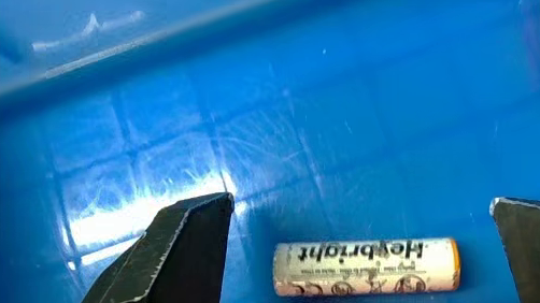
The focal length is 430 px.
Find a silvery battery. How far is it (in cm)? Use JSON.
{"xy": [366, 268], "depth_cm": 10.1}
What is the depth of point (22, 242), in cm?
11.8
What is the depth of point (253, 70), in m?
0.124
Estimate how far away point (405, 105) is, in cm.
12.1
